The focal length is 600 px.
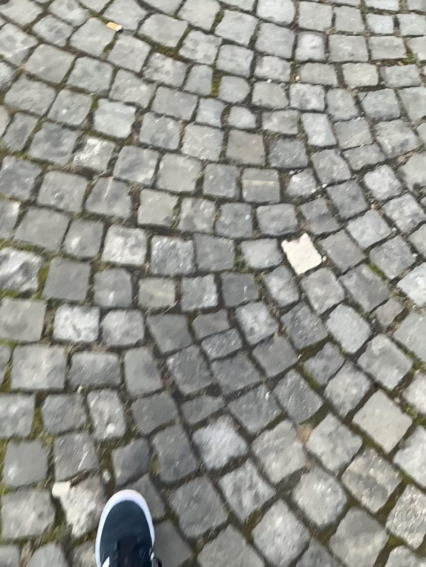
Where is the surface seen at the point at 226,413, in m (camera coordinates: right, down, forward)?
(0.03, 0.27, 1.22)

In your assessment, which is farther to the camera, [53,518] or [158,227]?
[158,227]

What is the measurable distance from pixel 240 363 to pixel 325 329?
0.68 ft

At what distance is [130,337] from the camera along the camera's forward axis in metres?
1.25

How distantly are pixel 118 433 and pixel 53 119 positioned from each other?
2.41ft

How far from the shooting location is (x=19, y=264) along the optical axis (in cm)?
127

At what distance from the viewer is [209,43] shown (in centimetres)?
155

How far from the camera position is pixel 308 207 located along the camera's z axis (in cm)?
142

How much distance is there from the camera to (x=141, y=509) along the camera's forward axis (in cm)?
111

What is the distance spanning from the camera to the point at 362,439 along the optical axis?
4.06 feet

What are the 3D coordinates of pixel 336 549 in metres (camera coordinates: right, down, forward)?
(0.24, 0.52, 1.16)

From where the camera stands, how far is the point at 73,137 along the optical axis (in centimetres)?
140

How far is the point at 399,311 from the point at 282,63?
71 cm

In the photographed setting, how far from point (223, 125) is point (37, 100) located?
0.44 meters

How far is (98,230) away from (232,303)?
0.33 m

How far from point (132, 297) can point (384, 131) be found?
781mm

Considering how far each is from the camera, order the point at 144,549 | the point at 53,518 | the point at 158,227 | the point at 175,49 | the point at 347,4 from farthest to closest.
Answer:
the point at 347,4 > the point at 175,49 > the point at 158,227 > the point at 53,518 > the point at 144,549

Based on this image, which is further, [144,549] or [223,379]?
[223,379]

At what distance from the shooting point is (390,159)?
4.94ft

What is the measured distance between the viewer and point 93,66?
1.48m

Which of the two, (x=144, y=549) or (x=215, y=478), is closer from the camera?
(x=144, y=549)

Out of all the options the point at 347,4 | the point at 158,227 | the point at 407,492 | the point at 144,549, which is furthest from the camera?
the point at 347,4

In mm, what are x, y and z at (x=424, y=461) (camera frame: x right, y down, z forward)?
(440, 372, 1234)
